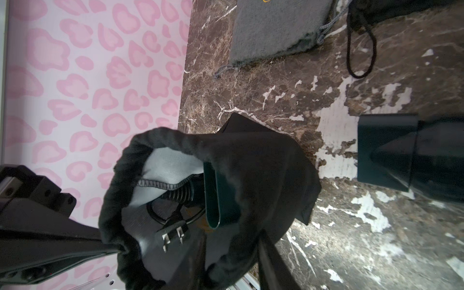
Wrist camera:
Relative to where the hand is now, is the fabric at (276, 27) left or right?
Answer:
right
Advance the TCP 21 centimetres along its approach direction: would it remain short of the fabric at (276, 27)?
Answer:
Yes.
In the gripper's frame of reference, is the fabric at (276, 27) up or down from the jaws' axis, and how much (centimeters)? Roughly is fine. Positive means down.
Answer:
-13
